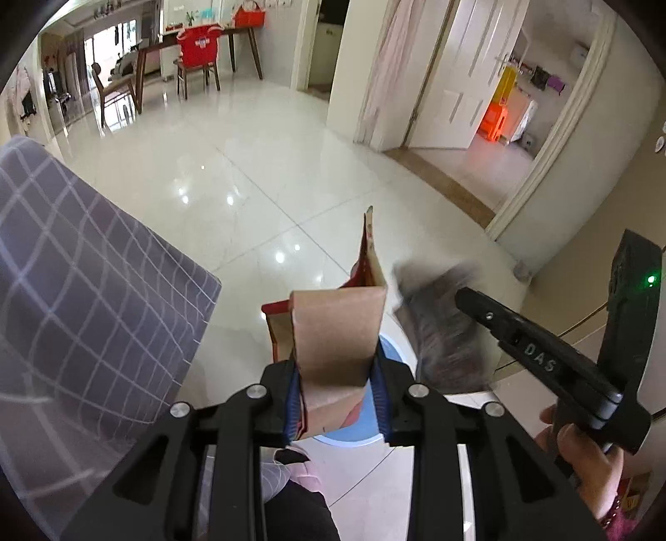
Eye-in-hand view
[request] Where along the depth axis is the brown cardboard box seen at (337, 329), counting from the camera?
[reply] About 91 millimetres.
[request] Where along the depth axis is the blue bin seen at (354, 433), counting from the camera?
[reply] About 389 millimetres.
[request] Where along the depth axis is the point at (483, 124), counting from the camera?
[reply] About 2227 millimetres.
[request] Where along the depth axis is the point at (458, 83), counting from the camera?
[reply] About 1189 millimetres.
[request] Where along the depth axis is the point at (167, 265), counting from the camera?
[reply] About 286 millimetres.
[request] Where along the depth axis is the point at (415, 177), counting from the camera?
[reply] About 1354 millimetres.
